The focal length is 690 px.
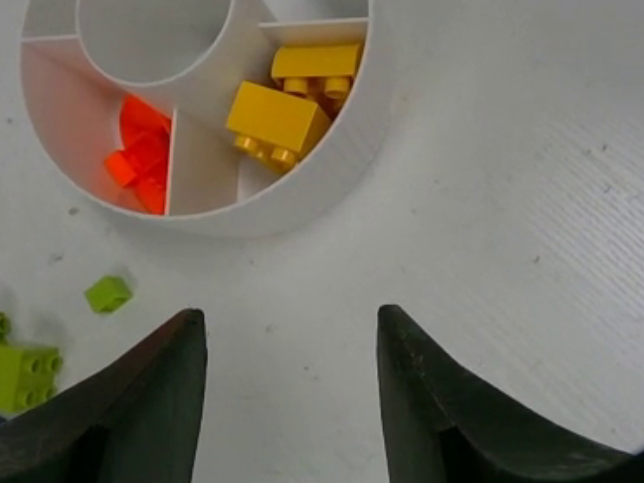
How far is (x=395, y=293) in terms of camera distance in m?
0.32

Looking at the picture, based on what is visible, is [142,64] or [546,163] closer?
[142,64]

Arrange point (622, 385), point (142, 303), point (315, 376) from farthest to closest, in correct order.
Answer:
point (142, 303), point (315, 376), point (622, 385)

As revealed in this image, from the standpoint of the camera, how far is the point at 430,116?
0.32 metres

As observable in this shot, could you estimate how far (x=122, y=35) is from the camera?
254 millimetres

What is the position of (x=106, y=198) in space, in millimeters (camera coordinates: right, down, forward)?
(-86, -17, 271)

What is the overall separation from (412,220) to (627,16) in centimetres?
13.3

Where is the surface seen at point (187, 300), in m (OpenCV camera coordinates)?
(-0.067, 0.029, 0.342)

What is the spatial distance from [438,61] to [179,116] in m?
0.14

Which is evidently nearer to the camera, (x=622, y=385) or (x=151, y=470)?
(x=151, y=470)

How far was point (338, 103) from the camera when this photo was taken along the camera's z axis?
0.26 m

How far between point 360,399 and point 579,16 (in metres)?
0.20

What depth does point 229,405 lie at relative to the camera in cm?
33.0

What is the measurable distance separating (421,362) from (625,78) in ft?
0.81

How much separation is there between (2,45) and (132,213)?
0.20 meters

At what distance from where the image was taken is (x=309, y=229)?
33.0 cm

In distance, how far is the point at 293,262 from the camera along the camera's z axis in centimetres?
33.1

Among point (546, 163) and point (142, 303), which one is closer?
point (546, 163)

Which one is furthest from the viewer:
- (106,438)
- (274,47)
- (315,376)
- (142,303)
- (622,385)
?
(142,303)

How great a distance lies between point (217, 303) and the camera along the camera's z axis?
33.8cm

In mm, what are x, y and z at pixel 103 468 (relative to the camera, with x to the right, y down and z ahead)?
(-23, 24, 72)

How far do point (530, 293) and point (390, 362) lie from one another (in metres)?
0.21

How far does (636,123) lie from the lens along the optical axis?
0.983 ft
